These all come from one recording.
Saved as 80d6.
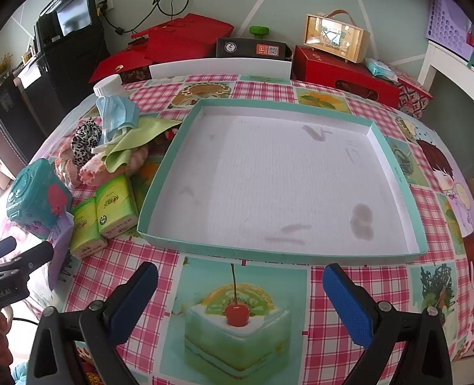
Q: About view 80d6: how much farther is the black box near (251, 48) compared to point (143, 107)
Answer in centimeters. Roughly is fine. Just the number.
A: 6
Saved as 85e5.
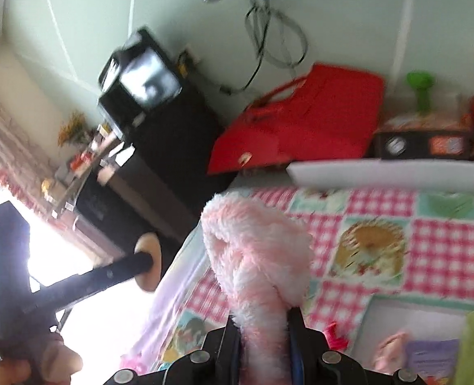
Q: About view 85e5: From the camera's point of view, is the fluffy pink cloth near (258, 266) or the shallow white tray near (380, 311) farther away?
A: shallow white tray
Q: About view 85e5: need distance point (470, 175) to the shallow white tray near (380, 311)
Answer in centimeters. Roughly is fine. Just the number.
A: 29
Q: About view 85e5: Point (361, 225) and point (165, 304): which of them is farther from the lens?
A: point (165, 304)
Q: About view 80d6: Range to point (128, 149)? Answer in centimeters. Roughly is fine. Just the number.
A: 20
